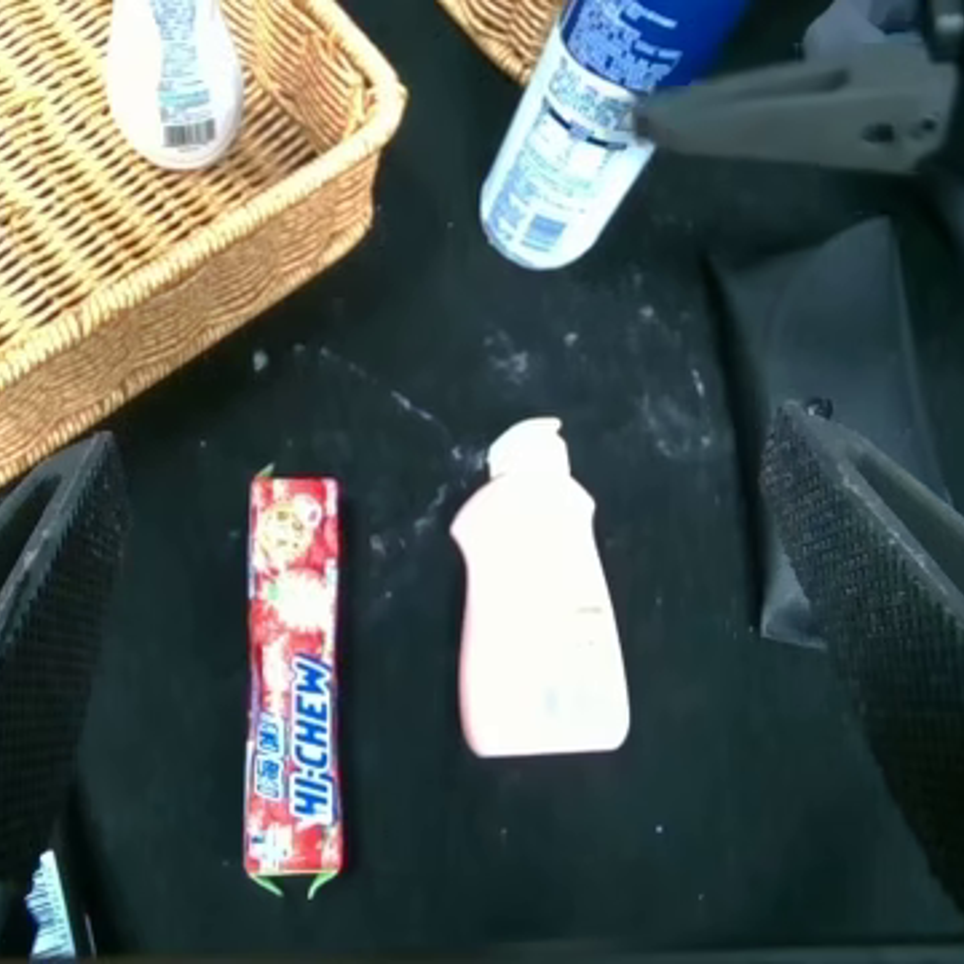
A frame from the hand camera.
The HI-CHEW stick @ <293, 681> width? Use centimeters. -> about 2.7 centimeters
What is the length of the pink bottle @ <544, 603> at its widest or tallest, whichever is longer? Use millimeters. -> about 115 millimeters
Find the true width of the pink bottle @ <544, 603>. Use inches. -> about 1.8 inches
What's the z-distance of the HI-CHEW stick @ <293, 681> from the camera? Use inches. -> about 10.8 inches
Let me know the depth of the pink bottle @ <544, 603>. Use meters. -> about 0.285 meters
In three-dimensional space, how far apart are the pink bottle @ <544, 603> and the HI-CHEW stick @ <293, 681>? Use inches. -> about 3.4 inches
